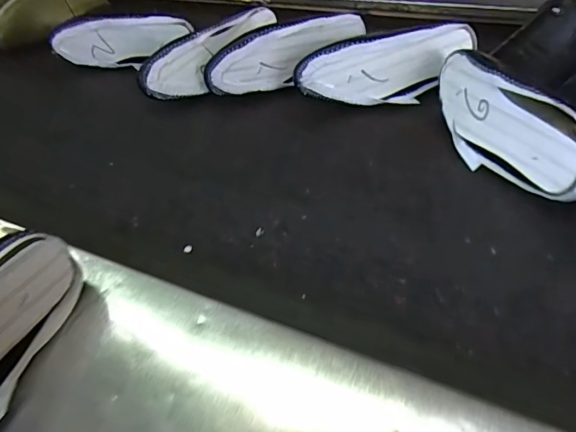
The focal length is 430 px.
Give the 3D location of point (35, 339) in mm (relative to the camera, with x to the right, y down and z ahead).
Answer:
(-206, 101, 349)

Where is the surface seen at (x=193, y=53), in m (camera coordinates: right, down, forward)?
(-0.144, -0.248, 0.662)

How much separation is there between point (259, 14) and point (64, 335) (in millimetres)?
583

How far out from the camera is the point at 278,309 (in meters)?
0.392

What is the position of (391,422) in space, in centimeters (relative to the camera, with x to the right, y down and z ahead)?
(6.9, 13.8, 28.4)

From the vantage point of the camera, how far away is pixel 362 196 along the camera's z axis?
49.6 cm

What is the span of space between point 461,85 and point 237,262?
0.359 meters

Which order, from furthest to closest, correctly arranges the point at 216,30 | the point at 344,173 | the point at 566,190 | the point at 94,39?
the point at 94,39
the point at 216,30
the point at 344,173
the point at 566,190

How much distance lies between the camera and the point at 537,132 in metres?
0.452

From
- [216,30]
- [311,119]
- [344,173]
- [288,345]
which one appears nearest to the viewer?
[288,345]

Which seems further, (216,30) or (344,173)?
(216,30)

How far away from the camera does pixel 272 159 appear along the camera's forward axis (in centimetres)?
56.6

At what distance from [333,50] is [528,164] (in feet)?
0.980

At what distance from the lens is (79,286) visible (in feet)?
1.267

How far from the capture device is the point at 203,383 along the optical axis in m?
0.317

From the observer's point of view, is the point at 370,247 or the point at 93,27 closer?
the point at 370,247

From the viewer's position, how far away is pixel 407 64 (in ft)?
1.998

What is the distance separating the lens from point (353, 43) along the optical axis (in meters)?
0.607

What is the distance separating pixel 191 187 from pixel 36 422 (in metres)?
0.314

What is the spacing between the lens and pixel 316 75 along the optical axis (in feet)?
1.973

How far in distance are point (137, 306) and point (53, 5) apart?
0.898 metres

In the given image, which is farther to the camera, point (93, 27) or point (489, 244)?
point (93, 27)

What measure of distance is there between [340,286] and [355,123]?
27.2 centimetres
